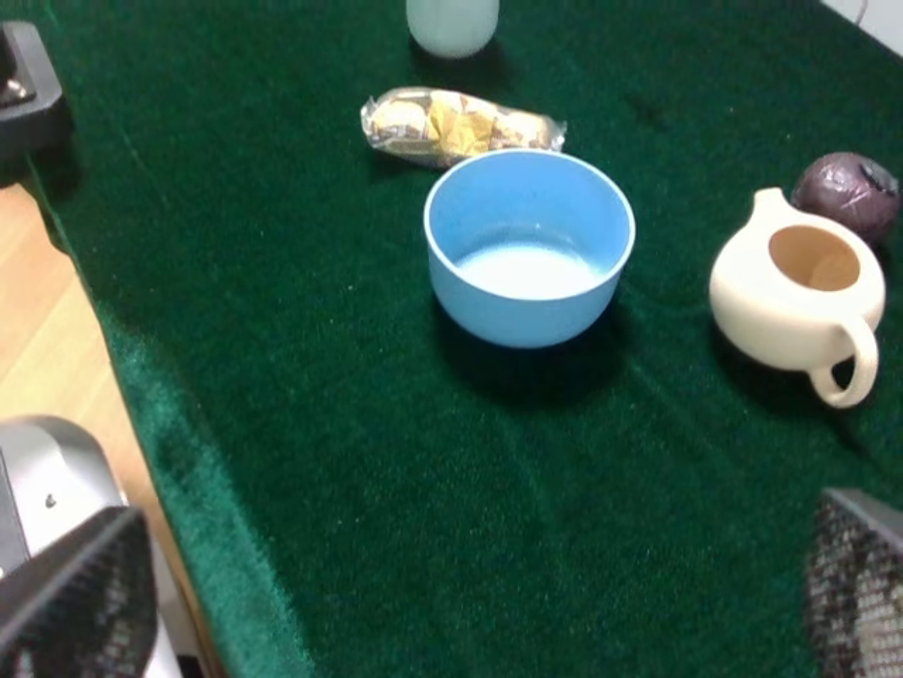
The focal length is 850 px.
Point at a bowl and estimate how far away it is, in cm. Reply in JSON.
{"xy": [531, 232], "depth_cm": 52.3}
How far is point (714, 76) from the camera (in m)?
0.639
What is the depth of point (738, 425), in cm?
45.0
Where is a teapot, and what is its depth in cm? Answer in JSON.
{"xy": [797, 281], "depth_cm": 47.6}
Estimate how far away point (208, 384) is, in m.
0.456
